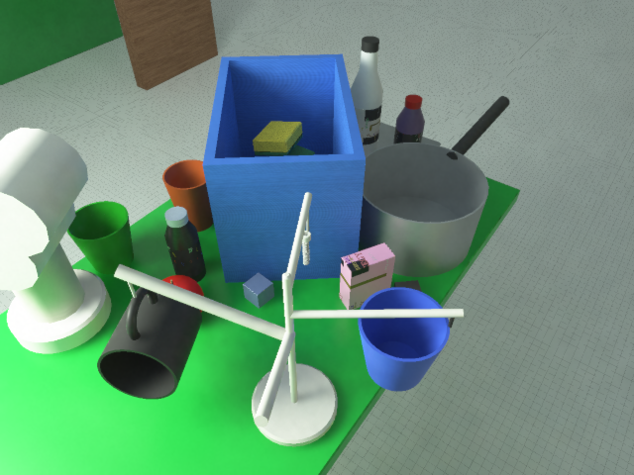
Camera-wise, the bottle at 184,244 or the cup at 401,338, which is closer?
The cup is closest.
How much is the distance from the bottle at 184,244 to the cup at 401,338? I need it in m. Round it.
Approximately 0.34 m.
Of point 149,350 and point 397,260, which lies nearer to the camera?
Point 149,350 is in front.
